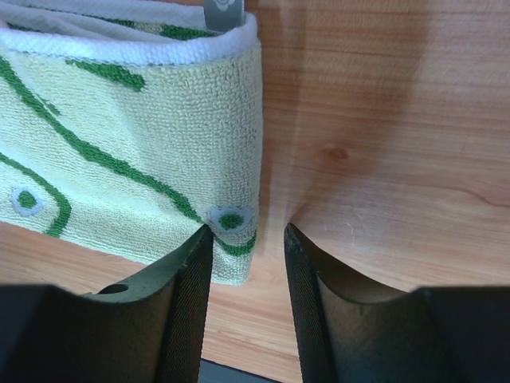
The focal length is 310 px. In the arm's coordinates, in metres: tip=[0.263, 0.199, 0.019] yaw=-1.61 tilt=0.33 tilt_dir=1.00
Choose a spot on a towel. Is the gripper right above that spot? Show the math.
Towel: at (131, 107)
Going straight down, the gripper lands at: (249, 232)
Error right in the image ≈ -0.030 m
Error up in the image ≈ 0.071 m
Image right, in the arm's axes = (cos(yaw), sin(yaw)) = (cos(-1.61), sin(-1.61)) = (-0.039, -0.999)
Image up, in the arm's axes = (-sin(yaw), cos(yaw)) = (0.999, -0.039)
Move = error right × image right + error up × image up = -0.030 × (-0.039, -0.999) + 0.071 × (0.999, -0.039) = (0.072, 0.027) m
Target = tip + move = (0.263, 0.199) + (0.072, 0.027) = (0.335, 0.226) m
Length of the move = √(0.072² + 0.027²) = 0.077 m
Lined up (within 0.02 m)? 0.077 ≥ 0.02, so no
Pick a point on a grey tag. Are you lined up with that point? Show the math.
Grey tag: at (224, 15)
Going straight down, the gripper lands at: (249, 232)
Error right in the image ≈ -0.007 m
Error up in the image ≈ 0.094 m
Image right, in the arm's axes = (cos(yaw), sin(yaw)) = (cos(-1.61), sin(-1.61)) = (-0.039, -0.999)
Image up, in the arm's axes = (-sin(yaw), cos(yaw)) = (0.999, -0.039)
Move = error right × image right + error up × image up = -0.007 × (-0.039, -0.999) + 0.094 × (0.999, -0.039) = (0.094, 0.003) m
Target = tip + move = (0.263, 0.199) + (0.094, 0.003) = (0.357, 0.202) m
Length of the move = √(0.094² + 0.003²) = 0.094 m
Lined up (within 0.02 m)? 0.094 ≥ 0.02, so no
